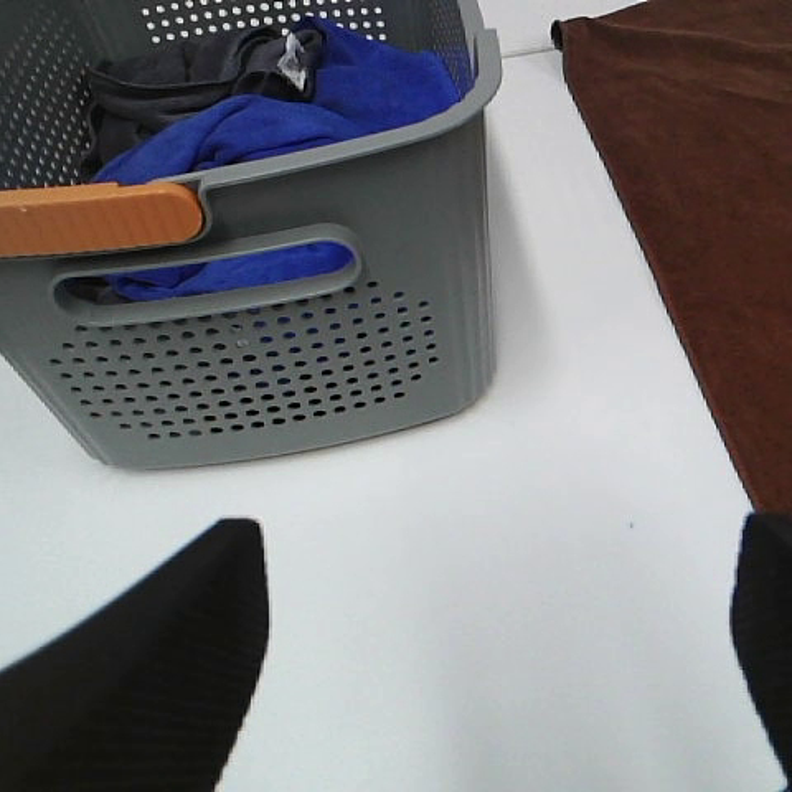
(1) What up/down adjustment of the end effector, in its own frame, centers it on the blue cloth at (271, 124)?
Solution: Up: 3cm.
(2) What's the offset between my fingertips and the orange grip at (81, 218), per axis of my own frame?
Solution: Left: 14cm, then up: 2cm, then forward: 19cm.
(3) What distance separates the blue cloth at (271, 124) from the camera?
Solution: Approx. 49cm.
(4) Determine the left-right offset of the blue cloth at (271, 124) from the fingertips.
Solution: Left: 13cm.
